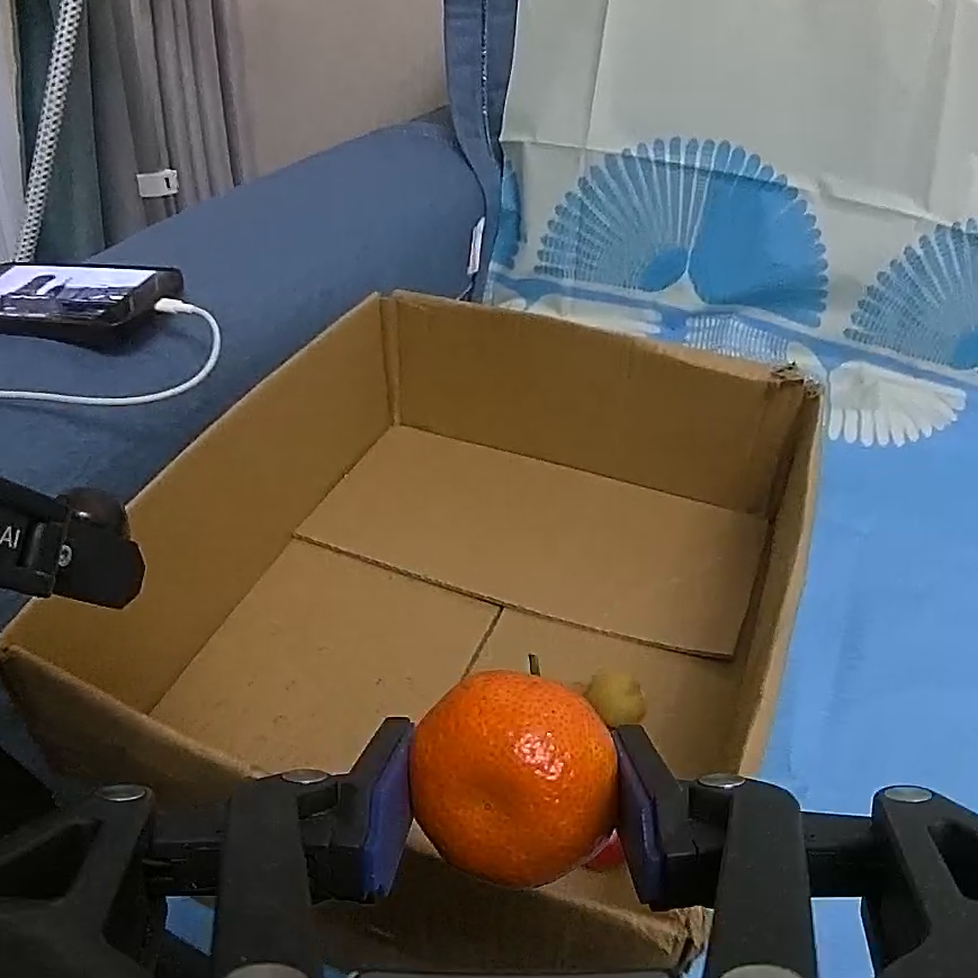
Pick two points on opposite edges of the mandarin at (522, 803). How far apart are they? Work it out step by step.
Physical size ≈ 3.5 cm
Edge pixels: (519, 888), (529, 671)
Apparent size = √((529 − 519)² + (888 − 671)²) = 217 px
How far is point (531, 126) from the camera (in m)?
0.72
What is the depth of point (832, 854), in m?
0.09
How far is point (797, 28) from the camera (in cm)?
60.3
